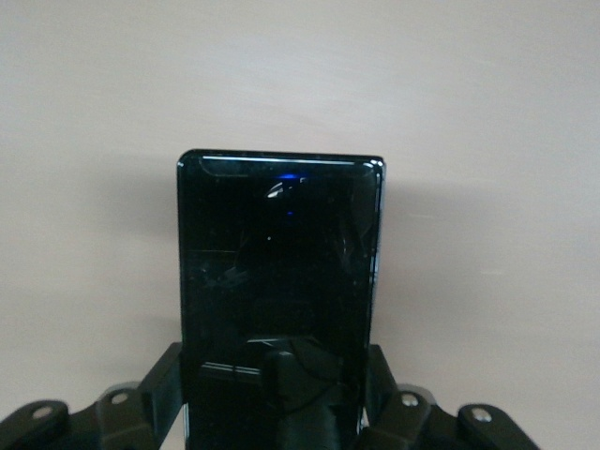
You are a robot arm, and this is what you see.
- lens-to-surface at (217, 124) distance: 16.9 centimetres
- est. distance the surface at (442, 85) to the phone located at (279, 254): 11.0 centimetres
- est. distance the surface at (483, 275) to the surface at (517, 274): 1.7 centimetres
